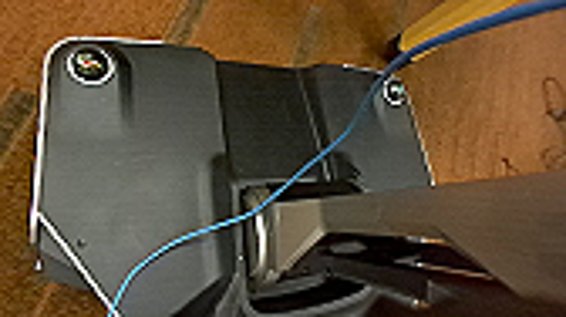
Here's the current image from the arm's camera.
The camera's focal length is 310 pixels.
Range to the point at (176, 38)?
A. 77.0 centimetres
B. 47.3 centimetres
A.
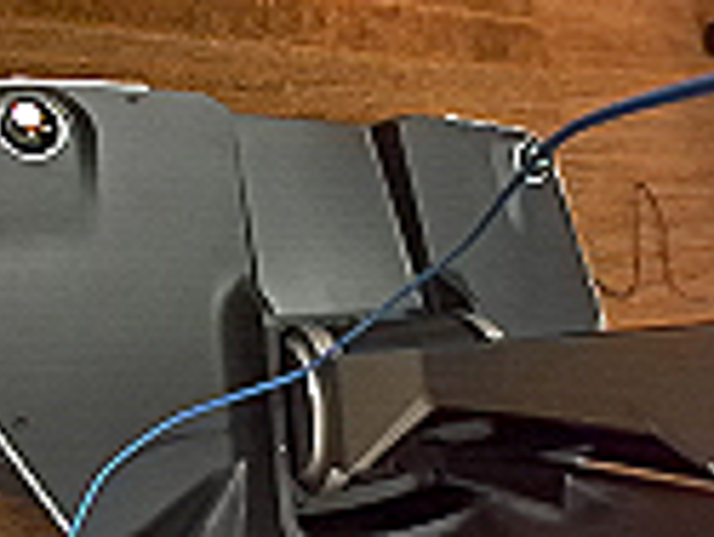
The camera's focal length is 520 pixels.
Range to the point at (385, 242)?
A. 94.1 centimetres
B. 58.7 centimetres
B.
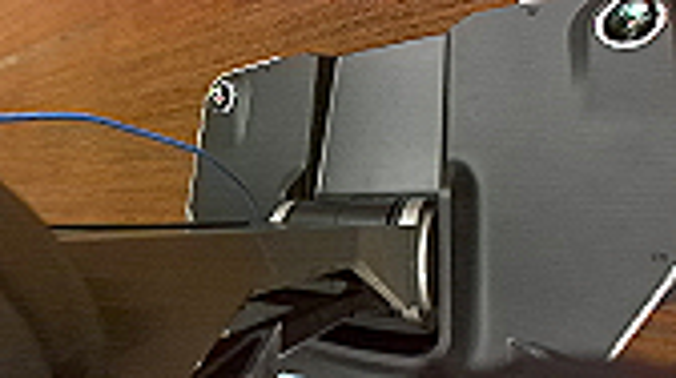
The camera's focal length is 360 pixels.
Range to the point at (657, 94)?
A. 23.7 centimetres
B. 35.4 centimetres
B.
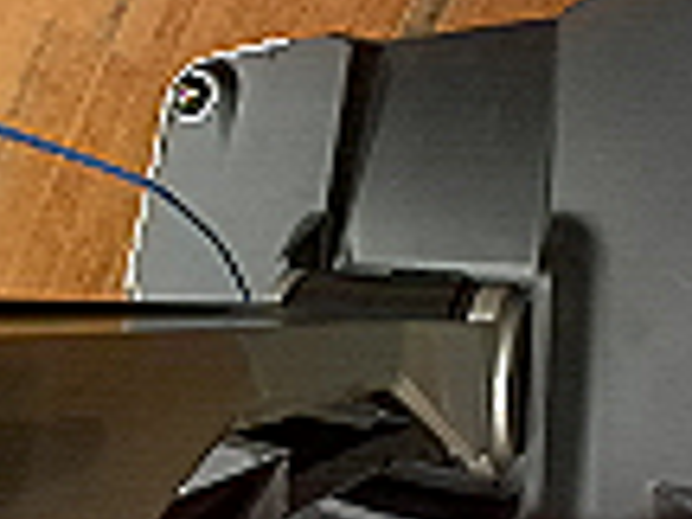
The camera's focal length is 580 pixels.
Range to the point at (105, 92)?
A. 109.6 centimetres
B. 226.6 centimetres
A.
